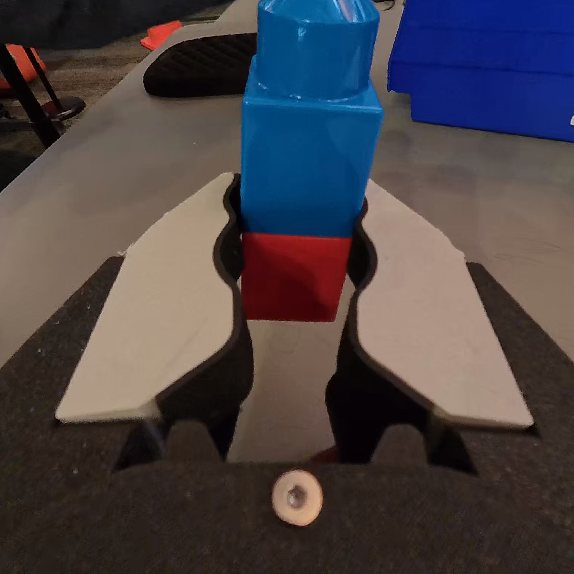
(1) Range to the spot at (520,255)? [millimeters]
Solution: 220mm
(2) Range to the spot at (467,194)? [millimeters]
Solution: 254mm
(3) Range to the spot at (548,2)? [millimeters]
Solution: 203mm
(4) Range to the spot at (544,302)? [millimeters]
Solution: 202mm
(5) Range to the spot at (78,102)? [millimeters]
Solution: 2036mm
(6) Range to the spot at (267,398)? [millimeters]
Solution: 194mm
